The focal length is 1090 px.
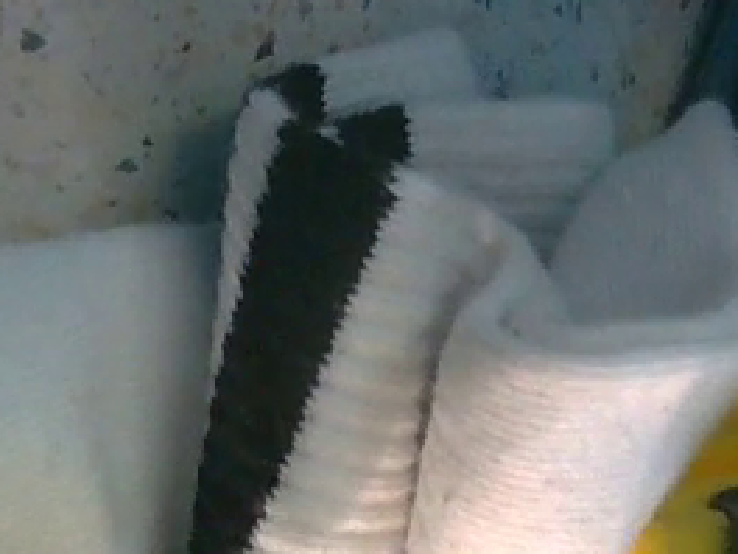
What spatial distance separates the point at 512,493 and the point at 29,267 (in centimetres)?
4.6

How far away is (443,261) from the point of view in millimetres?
92

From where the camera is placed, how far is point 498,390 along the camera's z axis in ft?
0.281

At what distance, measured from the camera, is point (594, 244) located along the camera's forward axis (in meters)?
0.105

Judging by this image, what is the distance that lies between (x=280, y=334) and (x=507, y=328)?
21mm

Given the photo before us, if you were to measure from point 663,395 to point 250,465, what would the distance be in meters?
0.038

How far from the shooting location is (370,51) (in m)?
0.120

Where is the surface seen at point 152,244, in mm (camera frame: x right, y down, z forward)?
(-21, -3, 104)

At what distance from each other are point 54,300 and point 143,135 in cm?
1.9

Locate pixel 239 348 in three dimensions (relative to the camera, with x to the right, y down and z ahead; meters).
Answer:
(-0.012, 0.007, 0.099)

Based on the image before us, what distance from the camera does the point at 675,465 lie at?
0.300ft

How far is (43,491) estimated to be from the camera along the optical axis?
95 mm

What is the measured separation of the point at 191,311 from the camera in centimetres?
10.6

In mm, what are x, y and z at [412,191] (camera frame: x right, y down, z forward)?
(4, -7, 91)

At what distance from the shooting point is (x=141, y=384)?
0.334 feet

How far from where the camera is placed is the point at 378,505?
0.321 feet

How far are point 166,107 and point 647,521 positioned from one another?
59mm
